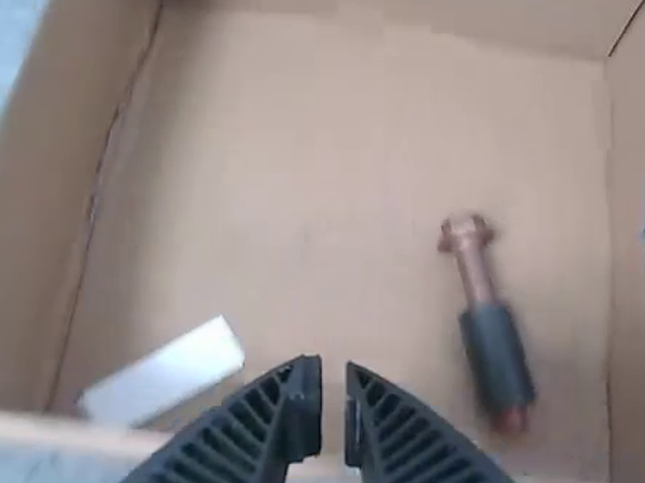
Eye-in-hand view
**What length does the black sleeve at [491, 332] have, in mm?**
about 36 mm

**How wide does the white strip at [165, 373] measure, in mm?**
about 19 mm

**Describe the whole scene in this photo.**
The camera looks down into an open cardboard box holding a white rectangular object on the left and a reddish-brown, bolt-like object with a dark sleeve on the right. Two dark, ridged gripper fingers reach in from the bottom edge, and the image is somewhat blurry.

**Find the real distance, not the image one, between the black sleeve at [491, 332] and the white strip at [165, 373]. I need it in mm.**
about 107 mm

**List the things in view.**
A cardboard box, a white rectangular object, a reddish-brown bolt-like object with a dark sleeve, and two dark gripper fingers are in view.

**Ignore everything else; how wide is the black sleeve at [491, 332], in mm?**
about 18 mm

